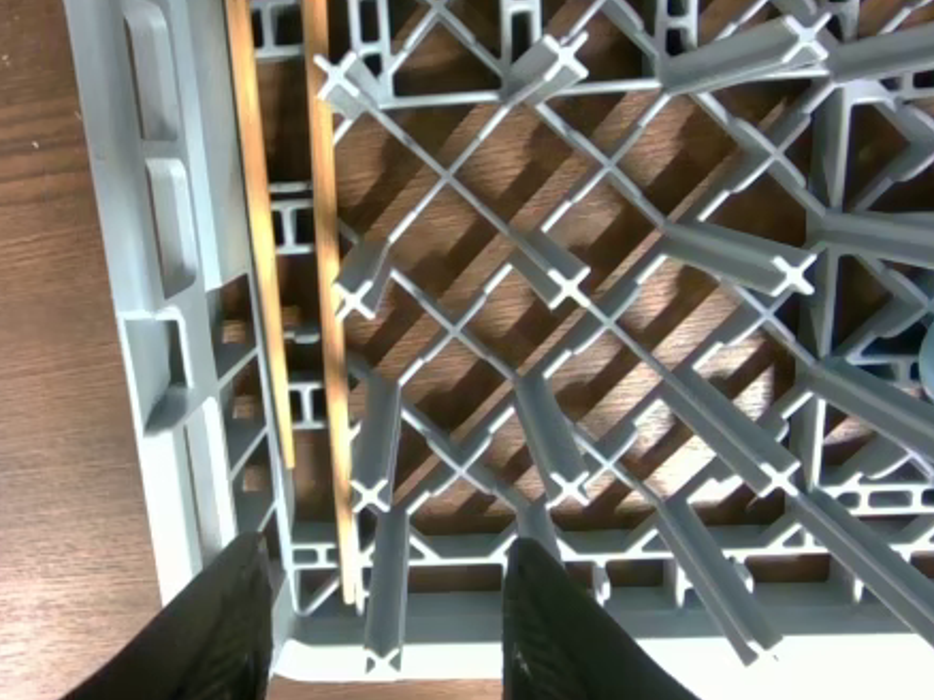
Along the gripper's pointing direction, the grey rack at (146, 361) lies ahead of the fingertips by 8.5 centimeters.
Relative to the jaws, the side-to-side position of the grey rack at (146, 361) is 6.0 centimeters to the left.
